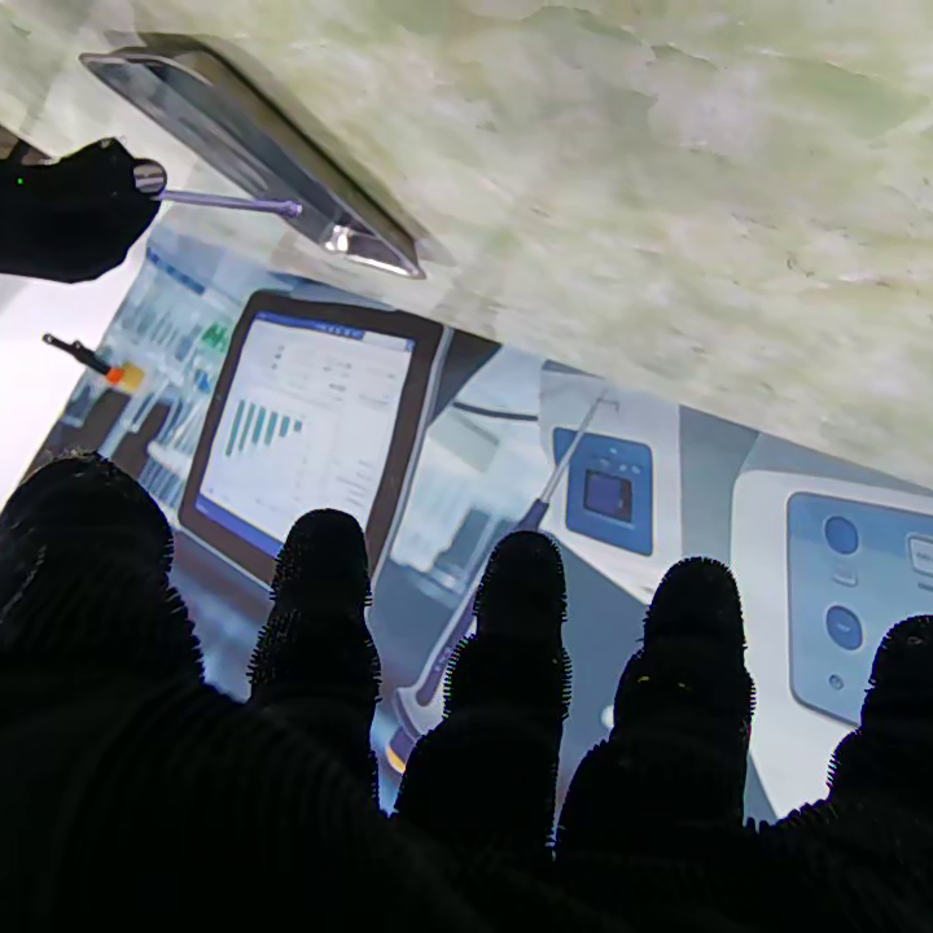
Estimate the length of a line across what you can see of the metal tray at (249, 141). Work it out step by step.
Physical span ≈ 19.4 cm
Edge pixels: (134, 47), (421, 265)
Span in the image = √((421 - 134)² + (265 - 47)²) = 360 px
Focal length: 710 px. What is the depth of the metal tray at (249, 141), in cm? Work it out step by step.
Depth = focal length · physical span / span in the image = 710 · 19.4 / 360 = 38.3 cm
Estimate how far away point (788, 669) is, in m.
0.530
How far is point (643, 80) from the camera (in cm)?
20.7
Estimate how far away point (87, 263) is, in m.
0.390
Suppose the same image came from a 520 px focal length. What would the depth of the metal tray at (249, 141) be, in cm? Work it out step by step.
Depth = focal length · physical span / span in the image = 520 · 19.4 / 360 = 28.0 cm
